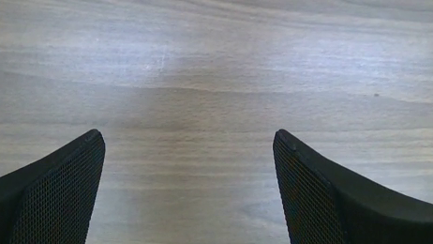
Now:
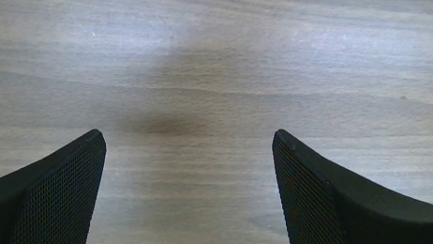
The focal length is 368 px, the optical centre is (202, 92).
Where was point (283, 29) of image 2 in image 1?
[267, 34]
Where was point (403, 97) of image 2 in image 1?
[376, 94]
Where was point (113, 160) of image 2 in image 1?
[114, 154]
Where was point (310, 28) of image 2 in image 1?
[291, 33]
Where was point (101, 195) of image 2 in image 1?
[102, 188]
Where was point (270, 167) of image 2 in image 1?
[259, 160]
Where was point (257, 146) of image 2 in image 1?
[246, 140]
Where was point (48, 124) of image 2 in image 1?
[55, 121]
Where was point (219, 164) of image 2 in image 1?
[212, 157]
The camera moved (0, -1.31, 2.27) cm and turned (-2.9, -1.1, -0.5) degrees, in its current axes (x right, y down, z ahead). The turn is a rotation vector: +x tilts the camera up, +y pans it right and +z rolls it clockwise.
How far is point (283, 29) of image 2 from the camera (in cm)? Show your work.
In image 1: (267, 34)
Lens distortion: small
With the camera's turn undone = (267, 34) rotated by (2.9, 1.1, 0.5) degrees = (276, 15)
Parallax in y = 15 - 29 = -14 px
Pixels from centre = 15 - 92 = -77 px
Depth = (focal length * move down - pixels from centre * move ahead) / parallax = (368 * (-1.31) - (-77) * 2.27) / (-14) = (-482.08 - (-174.79)) / (-14) = -307.29 / (-14) = 21.9 cm
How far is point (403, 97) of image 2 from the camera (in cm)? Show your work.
In image 1: (376, 94)
Lens distortion: small
With the camera's turn undone = (376, 94) rotated by (2.9, 1.1, 0.5) degrees = (385, 77)
Parallax in y = 77 - 97 = -20 px
Pixels from centre = 77 - 92 = -15 px
Depth = (focal length * move down - pixels from centre * move ahead) / parallax = (368 * (-1.31) - (-15) * 2.27) / (-20) = (-482.08 - (-34.05)) / (-20) = -448.03 / (-20) = 22.4 cm
